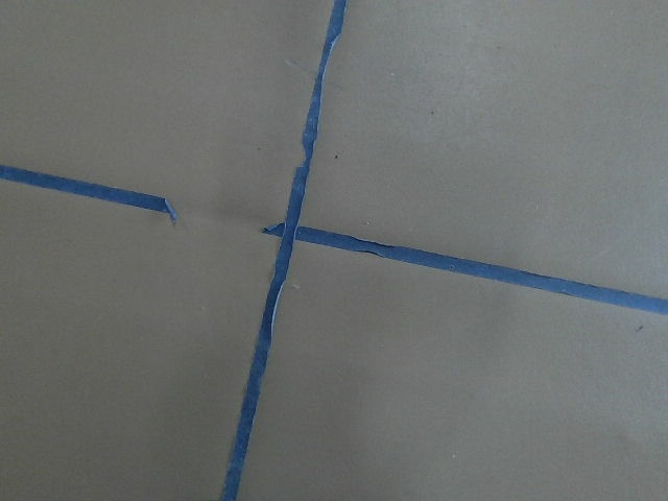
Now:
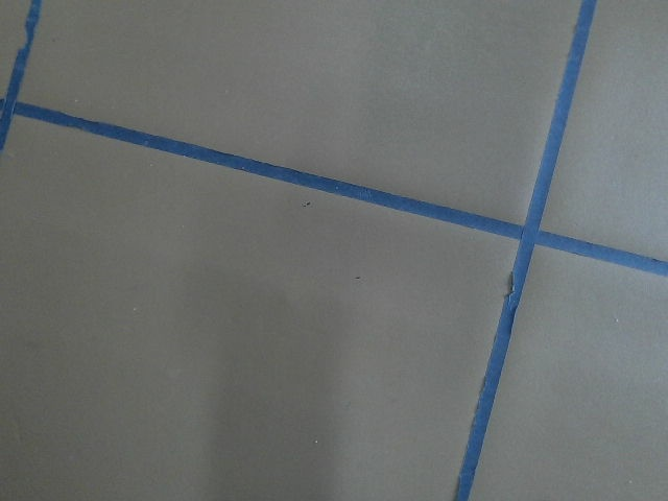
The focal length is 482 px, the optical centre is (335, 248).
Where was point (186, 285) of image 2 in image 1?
[507, 424]
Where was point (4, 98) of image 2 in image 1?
[280, 222]
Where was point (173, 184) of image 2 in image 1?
[483, 310]
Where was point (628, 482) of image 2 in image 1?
out of view
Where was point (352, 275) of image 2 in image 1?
out of view
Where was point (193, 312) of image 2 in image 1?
[518, 455]
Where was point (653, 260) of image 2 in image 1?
out of view
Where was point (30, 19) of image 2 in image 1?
[303, 134]
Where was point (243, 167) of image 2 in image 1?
[561, 289]
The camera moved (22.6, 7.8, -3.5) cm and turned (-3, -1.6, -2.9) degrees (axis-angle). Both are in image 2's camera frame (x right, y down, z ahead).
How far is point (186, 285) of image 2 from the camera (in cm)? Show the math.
In image 1: (507, 424)
Lens distortion: small
With the camera's turn undone = (507, 424) rotated by (3, 1.6, 2.9) degrees = (511, 406)
Disparity in x = 511 - 186 = 325 px
Pixels from centre = 511 - 335 = 176 px
Depth = (focal length · move right - pixels from centre · move ahead) / disparity = (482 · 22.6 - 176 · (-3.5)) / 325 = (10893.2 - (-616)) / 325 = 11509.2 / 325 = 35.4 cm
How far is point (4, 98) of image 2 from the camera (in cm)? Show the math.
In image 1: (280, 222)
Lens distortion: small
With the camera's turn undone = (280, 222) rotated by (3, 1.6, 2.9) degrees = (295, 194)
Disparity in x = 295 - 4 = 291 px
Pixels from centre = 295 - 335 = -40 px
Depth = (focal length · move right - pixels from centre · move ahead) / disparity = (482 · 22.6 - (-40) · (-3.5)) / 291 = (10893.2 - 140) / 291 = 10753.2 / 291 = 37.0 cm
